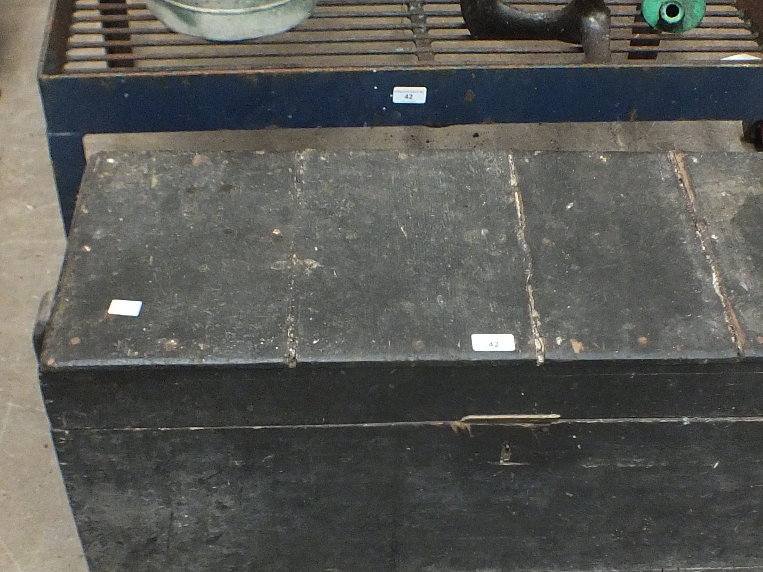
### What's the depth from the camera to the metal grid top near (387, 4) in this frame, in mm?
1908 millimetres.

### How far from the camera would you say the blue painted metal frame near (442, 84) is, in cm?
169.0 centimetres.

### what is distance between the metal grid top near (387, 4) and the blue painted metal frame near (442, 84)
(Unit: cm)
24.9 centimetres.

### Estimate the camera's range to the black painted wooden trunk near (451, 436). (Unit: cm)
146.4 centimetres.

